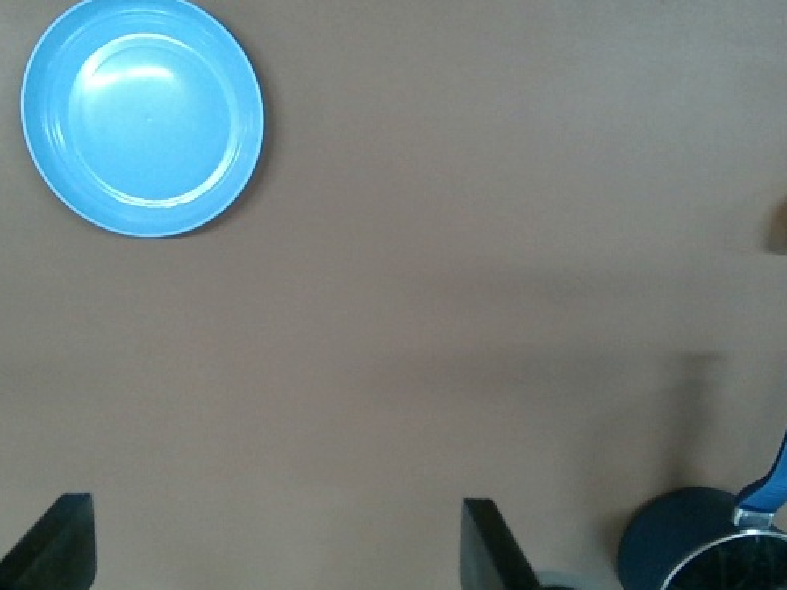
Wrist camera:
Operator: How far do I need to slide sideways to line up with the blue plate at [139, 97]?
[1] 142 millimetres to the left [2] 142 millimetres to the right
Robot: 1
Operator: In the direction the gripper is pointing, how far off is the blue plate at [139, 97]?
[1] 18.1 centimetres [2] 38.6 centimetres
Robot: 2
